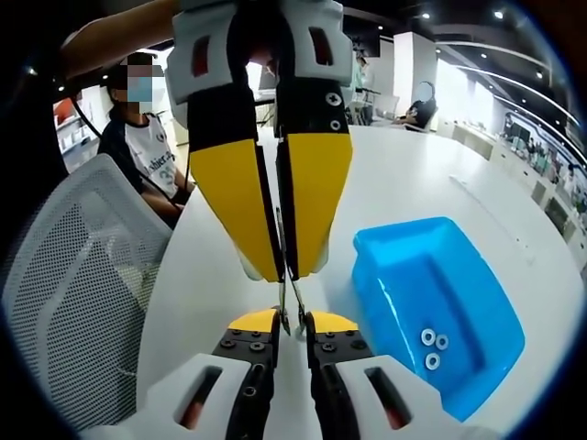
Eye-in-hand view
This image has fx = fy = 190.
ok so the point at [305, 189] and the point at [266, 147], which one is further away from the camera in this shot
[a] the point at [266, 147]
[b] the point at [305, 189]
[a] the point at [266, 147]
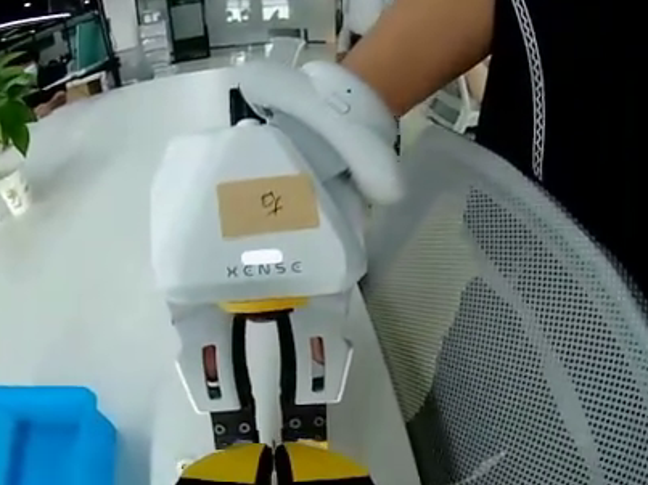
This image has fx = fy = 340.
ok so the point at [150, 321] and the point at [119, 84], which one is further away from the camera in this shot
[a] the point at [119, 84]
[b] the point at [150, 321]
[a] the point at [119, 84]
